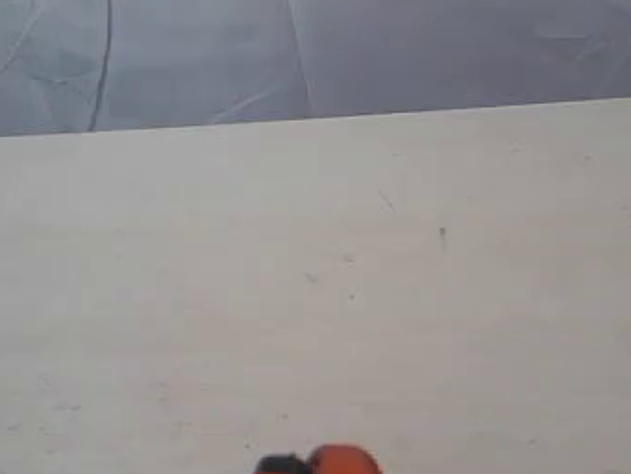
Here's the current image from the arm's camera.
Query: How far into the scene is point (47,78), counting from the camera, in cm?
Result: 88.9 centimeters.
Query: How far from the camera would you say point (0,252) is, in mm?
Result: I'd say 590 millimeters.
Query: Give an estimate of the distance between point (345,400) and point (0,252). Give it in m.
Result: Roughly 0.287 meters in a straight line.
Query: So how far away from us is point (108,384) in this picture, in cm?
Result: It's 45.1 centimeters away.
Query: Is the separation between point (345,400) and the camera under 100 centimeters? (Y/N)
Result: Y.
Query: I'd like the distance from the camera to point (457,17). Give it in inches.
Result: Point (457,17) sits about 29.3 inches away.
